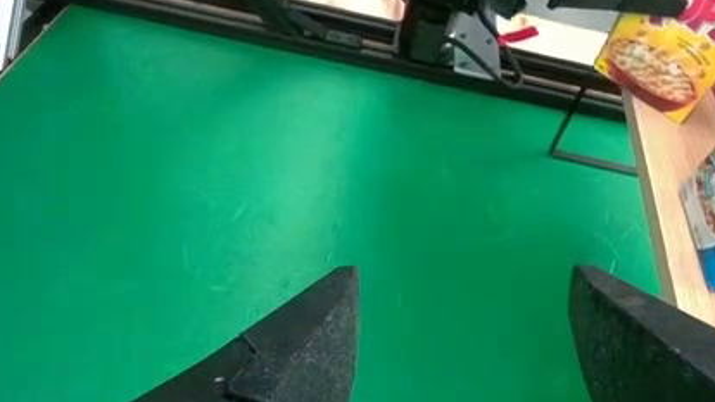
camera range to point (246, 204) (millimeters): 460
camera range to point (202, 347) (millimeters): 379
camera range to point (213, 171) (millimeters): 477
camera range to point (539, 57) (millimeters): 621
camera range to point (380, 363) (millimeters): 385
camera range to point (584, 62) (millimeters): 640
